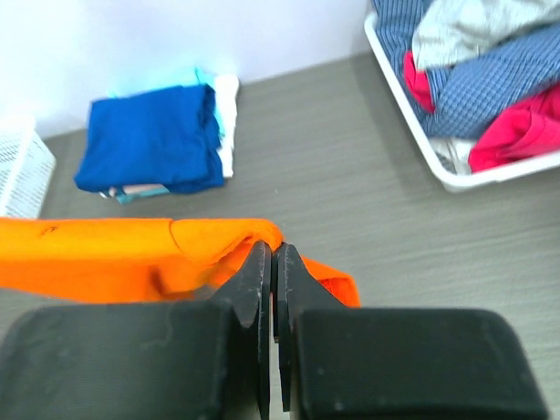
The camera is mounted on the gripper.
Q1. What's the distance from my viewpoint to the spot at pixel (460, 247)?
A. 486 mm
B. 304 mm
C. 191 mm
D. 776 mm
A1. A

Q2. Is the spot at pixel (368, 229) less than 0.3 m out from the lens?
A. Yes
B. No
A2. B

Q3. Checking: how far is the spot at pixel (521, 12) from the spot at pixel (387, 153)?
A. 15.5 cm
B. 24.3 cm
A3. B

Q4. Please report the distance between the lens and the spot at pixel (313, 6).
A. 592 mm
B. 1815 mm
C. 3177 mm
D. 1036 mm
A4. A

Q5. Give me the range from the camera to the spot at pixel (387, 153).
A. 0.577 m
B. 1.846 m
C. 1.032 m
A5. A

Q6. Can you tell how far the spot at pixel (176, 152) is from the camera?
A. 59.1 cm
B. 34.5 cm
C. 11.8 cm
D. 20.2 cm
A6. A

